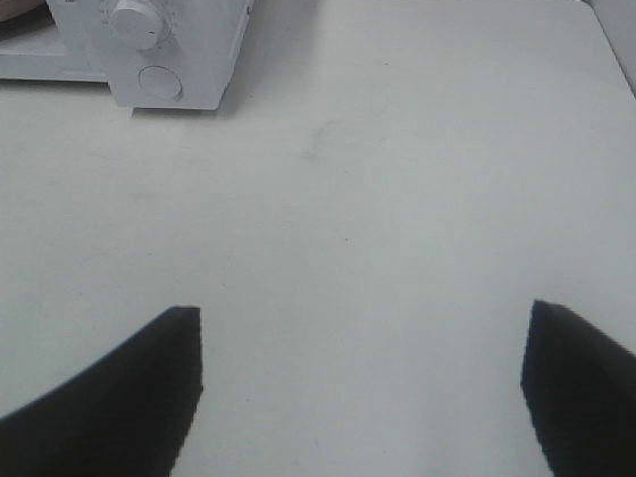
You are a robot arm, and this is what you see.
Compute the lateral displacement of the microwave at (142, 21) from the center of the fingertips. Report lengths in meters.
To line the gripper up with the microwave at (142, 21), it needs to move 0.160 m to the left.
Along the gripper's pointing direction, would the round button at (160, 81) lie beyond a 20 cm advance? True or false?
True.
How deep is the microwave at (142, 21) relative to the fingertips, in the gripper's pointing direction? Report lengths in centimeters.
The fingertips would draw even with the microwave at (142, 21) after a forward move of 35.4 cm.
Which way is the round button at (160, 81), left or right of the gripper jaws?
Relative to the gripper, the round button at (160, 81) is on the left.
